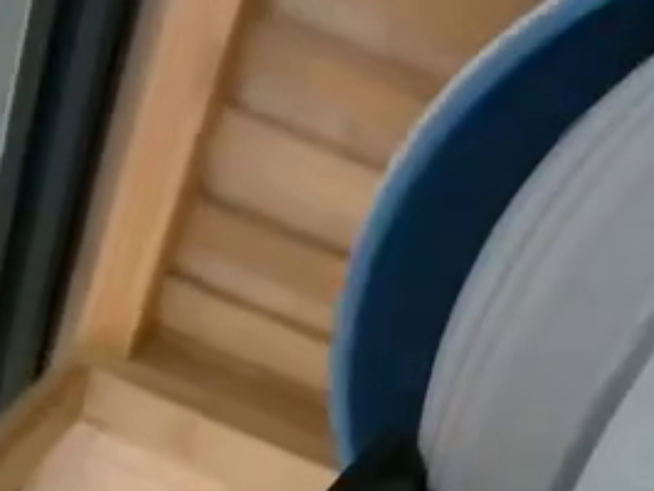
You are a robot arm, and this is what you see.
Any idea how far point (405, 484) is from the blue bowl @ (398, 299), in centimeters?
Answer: 6.9 cm
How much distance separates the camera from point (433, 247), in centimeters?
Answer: 14.8 cm
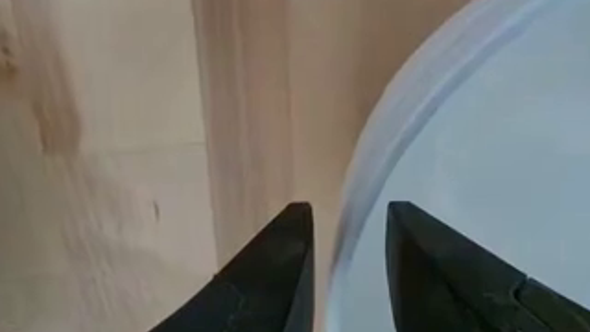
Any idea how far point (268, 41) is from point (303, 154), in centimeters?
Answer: 3.6 cm
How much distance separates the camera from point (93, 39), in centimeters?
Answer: 15.8 cm
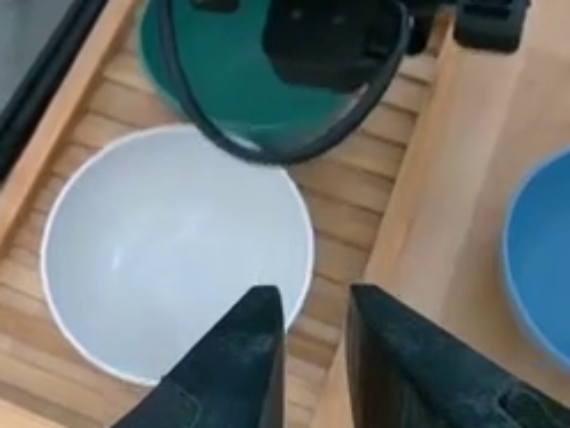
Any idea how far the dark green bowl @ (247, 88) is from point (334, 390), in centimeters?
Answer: 18.9 cm
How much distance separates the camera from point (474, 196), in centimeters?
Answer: 50.8 cm
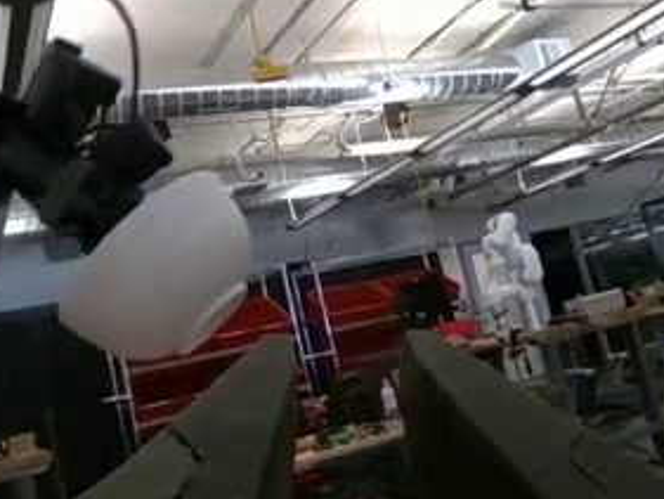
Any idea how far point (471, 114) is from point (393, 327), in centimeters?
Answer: 159.0 cm
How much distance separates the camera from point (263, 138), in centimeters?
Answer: 507.9 cm
